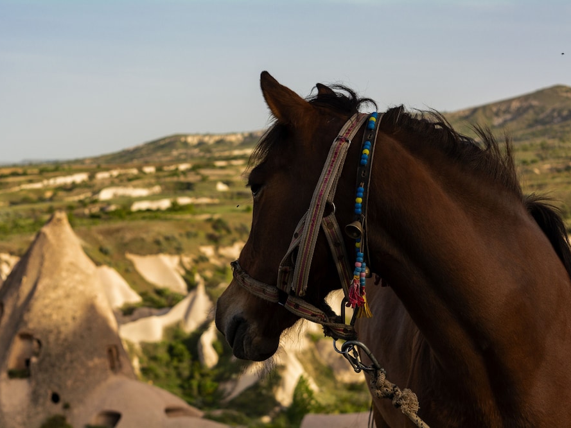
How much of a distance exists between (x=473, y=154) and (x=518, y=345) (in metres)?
0.88

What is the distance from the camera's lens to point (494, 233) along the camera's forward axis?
2.74m

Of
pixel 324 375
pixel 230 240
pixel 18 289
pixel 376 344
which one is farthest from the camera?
pixel 230 240

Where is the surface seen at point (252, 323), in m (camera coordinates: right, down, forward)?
(-0.15, 0.50, 2.79)

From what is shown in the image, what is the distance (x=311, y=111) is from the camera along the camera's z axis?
108 inches

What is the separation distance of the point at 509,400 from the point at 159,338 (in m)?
21.9

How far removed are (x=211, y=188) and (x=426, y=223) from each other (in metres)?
66.8

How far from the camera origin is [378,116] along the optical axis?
8.92ft

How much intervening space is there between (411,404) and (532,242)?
0.94m

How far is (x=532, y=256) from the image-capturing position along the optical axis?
2773 millimetres

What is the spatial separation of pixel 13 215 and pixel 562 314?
5033 cm

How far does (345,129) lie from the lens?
2.62 m

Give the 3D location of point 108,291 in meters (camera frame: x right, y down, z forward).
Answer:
(-8.09, 3.56, 27.98)

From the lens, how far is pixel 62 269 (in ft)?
48.5

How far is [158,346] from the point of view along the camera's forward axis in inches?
907

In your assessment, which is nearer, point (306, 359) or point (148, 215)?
point (306, 359)

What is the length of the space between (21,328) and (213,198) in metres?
48.9

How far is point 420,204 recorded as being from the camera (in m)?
2.60

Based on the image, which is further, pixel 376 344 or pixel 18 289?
pixel 18 289

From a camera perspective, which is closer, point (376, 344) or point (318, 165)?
point (318, 165)

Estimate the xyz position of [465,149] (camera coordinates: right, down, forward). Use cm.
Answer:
(84, -30, 282)

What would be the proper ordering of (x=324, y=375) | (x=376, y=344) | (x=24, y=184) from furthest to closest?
(x=24, y=184) → (x=324, y=375) → (x=376, y=344)

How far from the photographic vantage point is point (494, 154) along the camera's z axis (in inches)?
116
